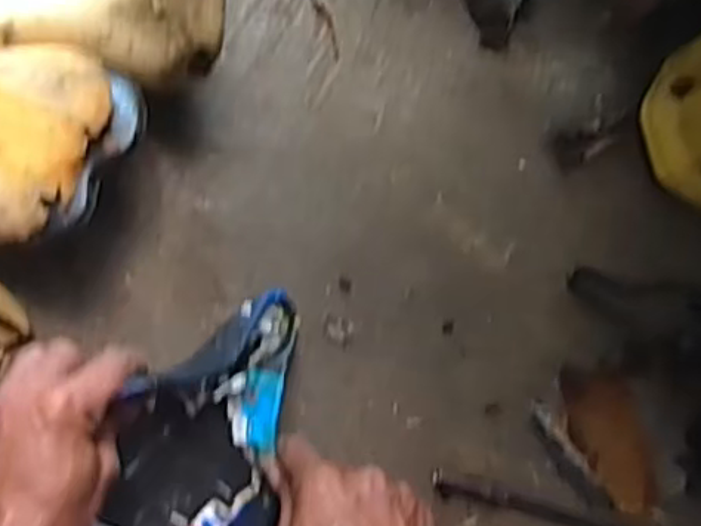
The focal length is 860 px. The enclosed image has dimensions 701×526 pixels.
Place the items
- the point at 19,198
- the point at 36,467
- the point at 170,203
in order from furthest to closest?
the point at 170,203
the point at 19,198
the point at 36,467

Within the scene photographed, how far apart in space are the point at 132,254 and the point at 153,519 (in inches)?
7.30

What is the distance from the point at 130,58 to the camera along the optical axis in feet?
1.78

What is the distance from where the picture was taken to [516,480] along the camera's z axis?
62.3 centimetres

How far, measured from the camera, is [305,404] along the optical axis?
1.977 ft

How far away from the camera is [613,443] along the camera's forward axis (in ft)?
2.03

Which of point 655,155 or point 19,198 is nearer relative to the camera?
point 19,198

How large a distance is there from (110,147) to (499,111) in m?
0.28

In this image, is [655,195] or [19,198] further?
[655,195]

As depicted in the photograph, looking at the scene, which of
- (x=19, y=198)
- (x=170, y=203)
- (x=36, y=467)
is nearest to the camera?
(x=36, y=467)

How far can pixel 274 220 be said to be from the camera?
61.4 centimetres

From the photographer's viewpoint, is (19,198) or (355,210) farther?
(355,210)

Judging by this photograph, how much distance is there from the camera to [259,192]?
24.18 inches

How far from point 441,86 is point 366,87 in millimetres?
54

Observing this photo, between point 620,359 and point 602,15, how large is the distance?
0.788 ft

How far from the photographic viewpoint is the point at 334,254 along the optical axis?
617mm

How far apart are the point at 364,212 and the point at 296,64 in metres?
0.12

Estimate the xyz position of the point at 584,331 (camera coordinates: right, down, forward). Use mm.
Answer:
(158, 48, 618)

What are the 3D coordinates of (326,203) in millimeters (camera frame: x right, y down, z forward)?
(-19, -43, 621)

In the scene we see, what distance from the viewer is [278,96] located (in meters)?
0.62

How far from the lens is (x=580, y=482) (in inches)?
24.42

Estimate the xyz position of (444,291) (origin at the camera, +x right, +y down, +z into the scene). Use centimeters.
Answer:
(6.5, 2.1, 62.4)

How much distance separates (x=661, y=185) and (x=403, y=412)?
237mm
